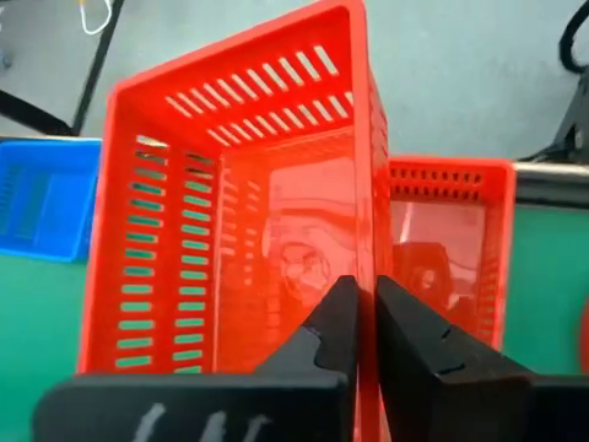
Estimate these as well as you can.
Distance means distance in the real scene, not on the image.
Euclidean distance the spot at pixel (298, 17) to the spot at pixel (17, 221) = 443 mm
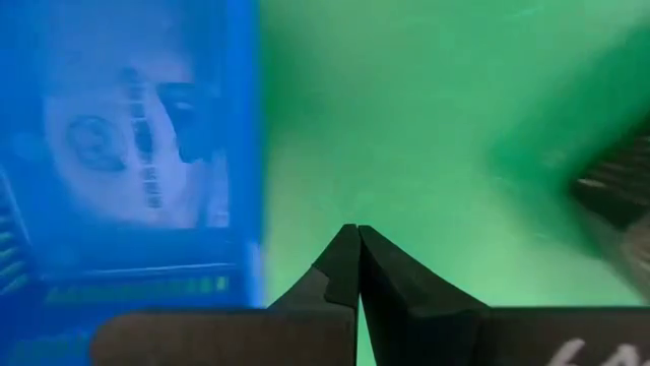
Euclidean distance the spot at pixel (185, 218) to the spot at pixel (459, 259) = 152 mm
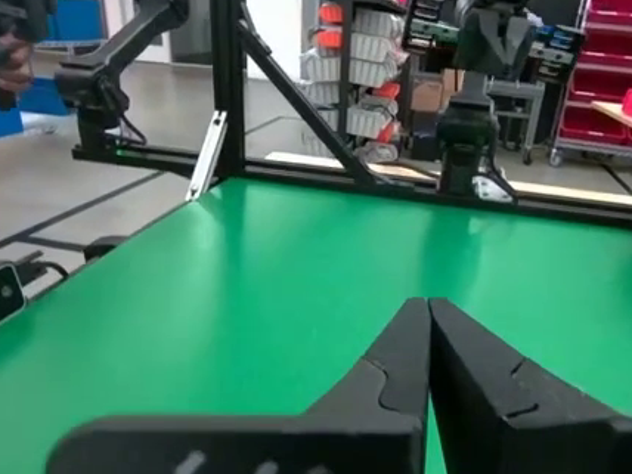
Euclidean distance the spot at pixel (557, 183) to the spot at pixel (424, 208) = 3420 mm
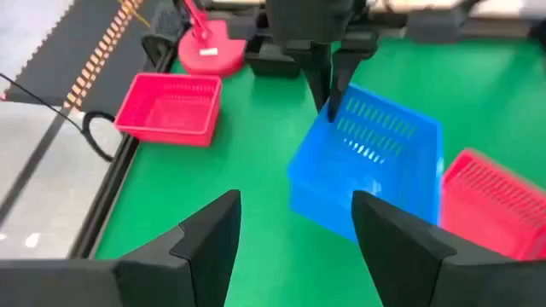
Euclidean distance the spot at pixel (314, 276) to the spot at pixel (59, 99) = 1903 mm
